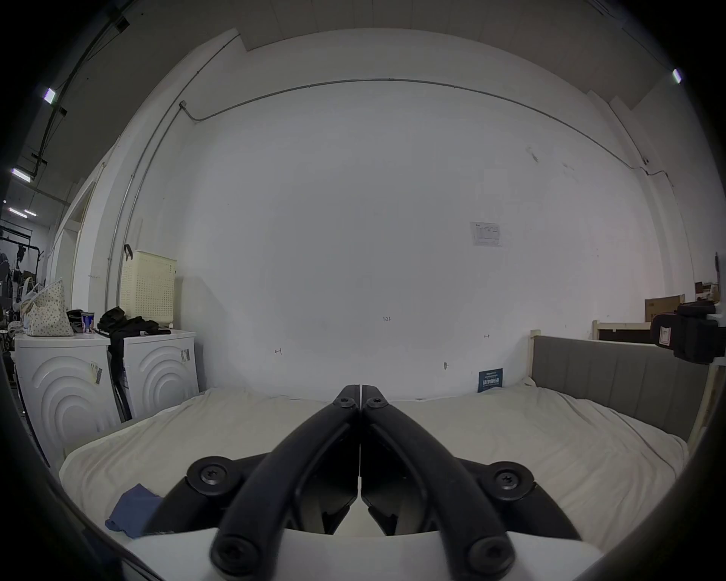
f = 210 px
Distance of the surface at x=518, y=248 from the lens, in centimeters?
Roughly 110.5 centimeters from the viewpoint.
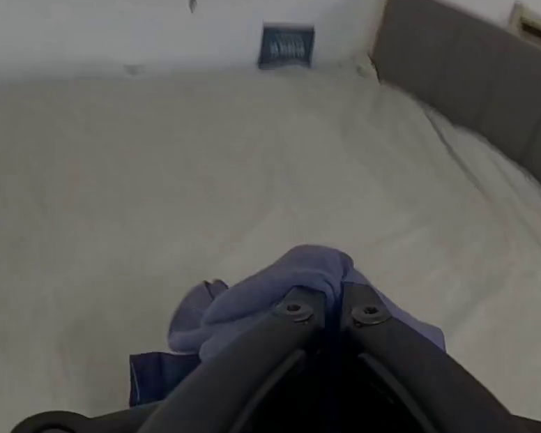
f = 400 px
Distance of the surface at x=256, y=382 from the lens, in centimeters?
Roughly 7.6 centimeters from the viewpoint.
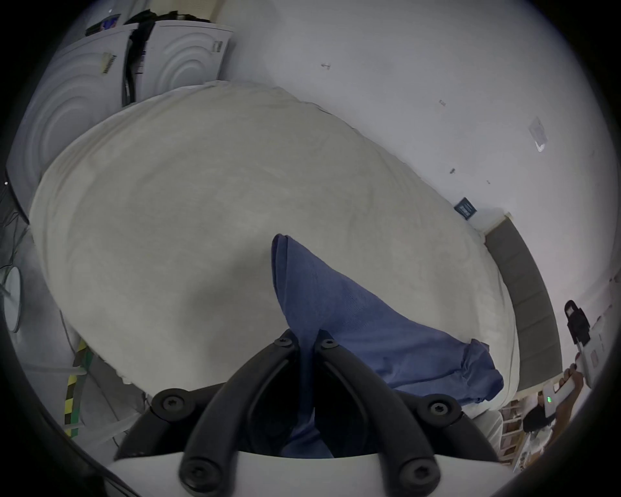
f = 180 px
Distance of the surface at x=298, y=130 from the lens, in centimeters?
Roughly 56.8 centimeters from the viewpoint.
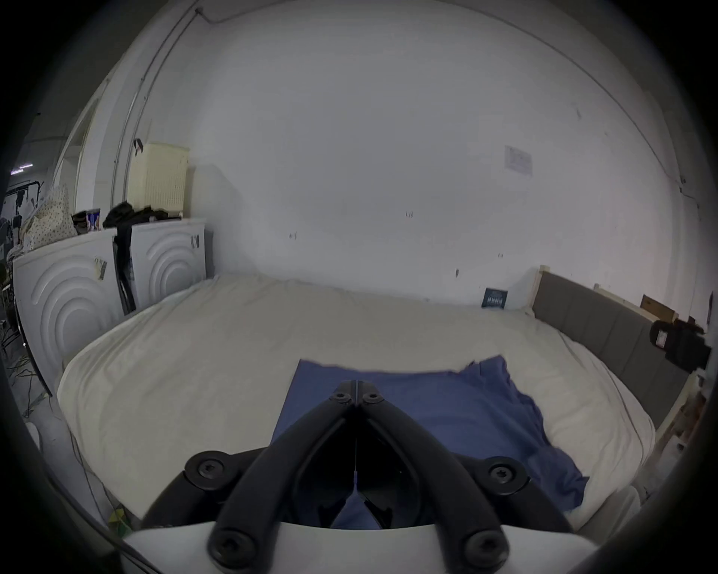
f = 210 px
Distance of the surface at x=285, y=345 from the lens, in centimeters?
Roughly 63.8 centimeters from the viewpoint.
